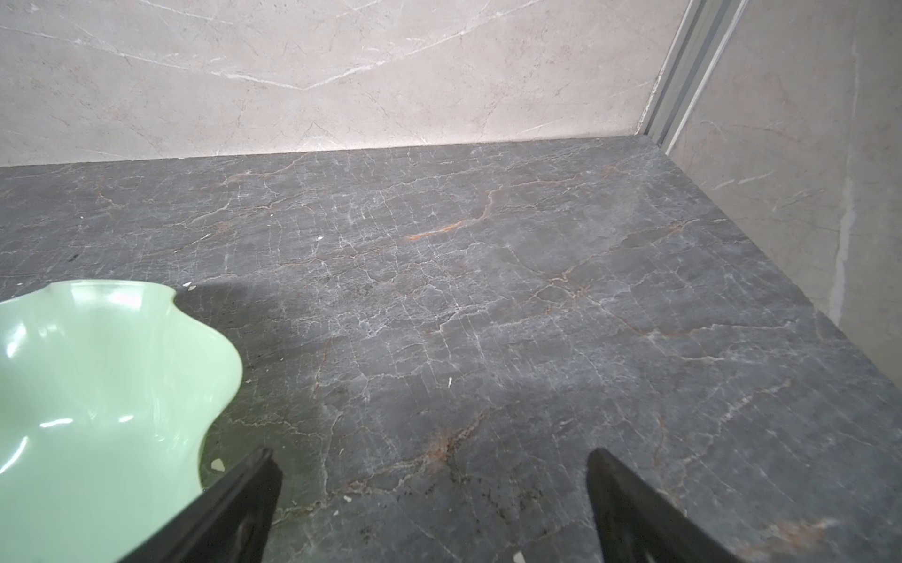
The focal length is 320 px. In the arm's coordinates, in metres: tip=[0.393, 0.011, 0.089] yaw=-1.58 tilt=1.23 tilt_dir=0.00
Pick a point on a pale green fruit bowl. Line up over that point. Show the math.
Pale green fruit bowl: at (120, 378)
Going straight down, the gripper lands at: (439, 515)
Offset right in the image ≈ -0.175 m
Offset up in the image ≈ 0.055 m
Image right, in the arm's axes = (cos(yaw), sin(yaw)) = (cos(-1.58), sin(-1.58)) = (-0.009, -1.000)
Image up, in the arm's axes = (-sin(yaw), cos(yaw)) = (1.000, -0.009)
Move = offset right × image right + offset up × image up = -0.175 × (-0.009, -1.000) + 0.055 × (1.000, -0.009) = (0.057, 0.175) m
Goal = tip + move = (0.393, 0.011) + (0.057, 0.175) = (0.450, 0.186) m
Distance to move = √(0.057² + 0.175²) = 0.184 m
Lined up to begin with (within 0.02 m)? 0.184 ≥ 0.02, so no
